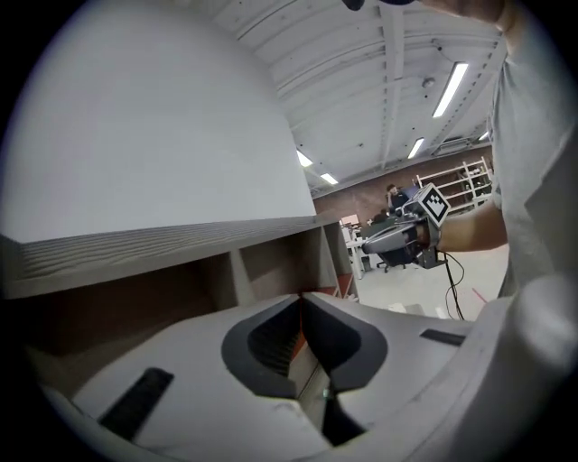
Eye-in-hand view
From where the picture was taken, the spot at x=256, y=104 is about 1.7 feet away.
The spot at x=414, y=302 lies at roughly 4.0 feet from the camera.
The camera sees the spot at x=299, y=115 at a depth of 5.4 feet.
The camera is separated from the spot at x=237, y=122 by 1.3 feet.
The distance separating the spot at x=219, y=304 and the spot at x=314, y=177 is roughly 12.8 feet.
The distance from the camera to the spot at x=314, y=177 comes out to 12.2 feet.
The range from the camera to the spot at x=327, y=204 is 14.8 feet.
